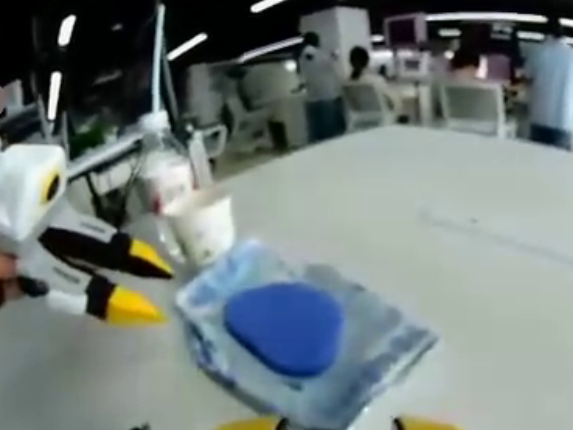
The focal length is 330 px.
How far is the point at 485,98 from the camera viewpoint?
190.5 cm

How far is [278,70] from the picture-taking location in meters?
4.599

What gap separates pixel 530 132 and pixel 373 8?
3.878m

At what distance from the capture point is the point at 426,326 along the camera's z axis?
193 mm

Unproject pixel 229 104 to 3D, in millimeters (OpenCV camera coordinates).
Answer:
(-890, -1678, 4743)

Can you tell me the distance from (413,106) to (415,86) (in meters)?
0.225

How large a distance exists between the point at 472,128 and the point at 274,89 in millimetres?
3272

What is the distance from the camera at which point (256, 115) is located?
4.502 m

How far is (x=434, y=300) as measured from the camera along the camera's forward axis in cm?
23.6

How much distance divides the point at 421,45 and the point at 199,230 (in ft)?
11.085

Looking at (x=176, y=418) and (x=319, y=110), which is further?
(x=319, y=110)

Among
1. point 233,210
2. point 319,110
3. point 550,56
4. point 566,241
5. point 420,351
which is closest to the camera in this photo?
point 420,351

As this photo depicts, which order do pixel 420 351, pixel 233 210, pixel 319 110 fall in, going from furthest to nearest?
pixel 319 110
pixel 233 210
pixel 420 351

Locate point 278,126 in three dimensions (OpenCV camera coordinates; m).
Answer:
(-0.128, -1.228, 4.449)

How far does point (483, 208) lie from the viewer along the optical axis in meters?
0.367

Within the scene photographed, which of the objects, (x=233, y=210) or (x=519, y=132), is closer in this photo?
(x=233, y=210)

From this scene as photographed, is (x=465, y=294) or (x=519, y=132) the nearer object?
(x=465, y=294)

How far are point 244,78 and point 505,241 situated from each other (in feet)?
16.595

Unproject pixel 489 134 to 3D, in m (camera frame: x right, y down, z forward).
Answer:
(1.374, -0.627, 1.939)

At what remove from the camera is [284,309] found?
0.246 m

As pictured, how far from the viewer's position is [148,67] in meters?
0.550

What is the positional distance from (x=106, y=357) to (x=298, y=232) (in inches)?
10.03

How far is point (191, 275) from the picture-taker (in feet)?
1.148
